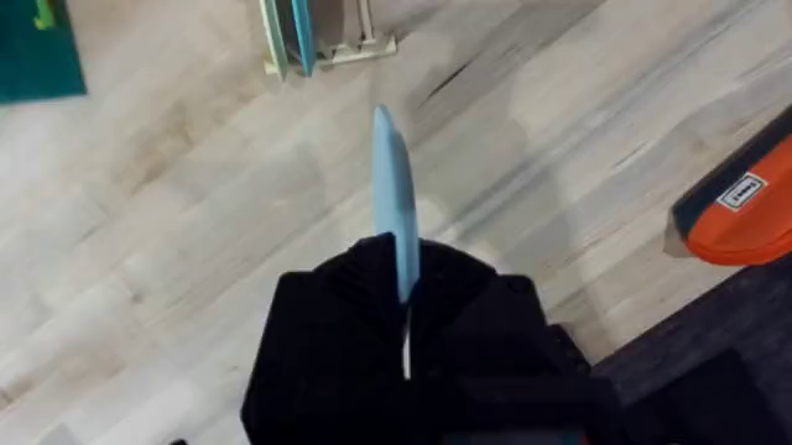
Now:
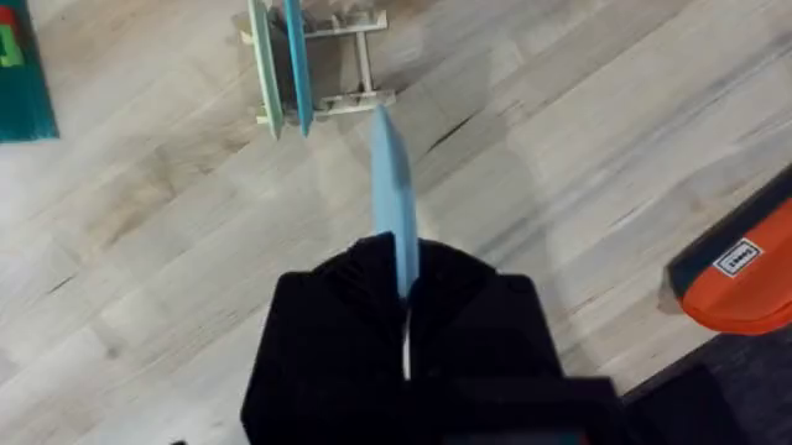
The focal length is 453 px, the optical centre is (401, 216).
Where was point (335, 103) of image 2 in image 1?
[339, 51]
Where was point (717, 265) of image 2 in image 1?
[721, 200]
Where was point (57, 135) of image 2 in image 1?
[85, 92]
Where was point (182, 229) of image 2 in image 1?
[199, 178]
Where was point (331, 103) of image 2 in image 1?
[334, 51]
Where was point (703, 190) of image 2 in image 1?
[706, 130]
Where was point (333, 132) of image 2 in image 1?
[337, 81]
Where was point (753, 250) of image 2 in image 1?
[756, 183]
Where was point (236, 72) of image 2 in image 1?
[246, 26]
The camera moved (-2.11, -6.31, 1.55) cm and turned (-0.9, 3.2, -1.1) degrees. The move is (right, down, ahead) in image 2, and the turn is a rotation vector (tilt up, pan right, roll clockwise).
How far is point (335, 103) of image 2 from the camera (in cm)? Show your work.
In image 1: (339, 51)
Lens distortion: small
Corrected for the turn = (339, 51) rotated by (0.9, -3.2, 1.1) degrees = (316, 40)
Disparity in y = 40 - 103 = -63 px
Pixels from centre = 40 - 216 = -176 px
Depth = (focal length * move down - pixels from centre * move ahead) / disparity = (453 * (-6.31) - (-176) * 1.55) / (-63) = (-2858.43 - (-272.8)) / (-63) = -2585.63 / (-63) = 41.0 cm
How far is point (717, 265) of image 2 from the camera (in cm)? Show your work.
In image 1: (721, 200)
Lens distortion: small
Corrected for the turn = (721, 200) rotated by (0.9, -3.2, 1.1) degrees = (685, 199)
Disparity in y = 199 - 265 = -66 px
Pixels from centre = 199 - 216 = -17 px
Depth = (focal length * move down - pixels from centre * move ahead) / disparity = (453 * (-6.31) - (-17) * 1.55) / (-66) = (-2858.43 - (-26.35)) / (-66) = -2832.08 / (-66) = 42.9 cm
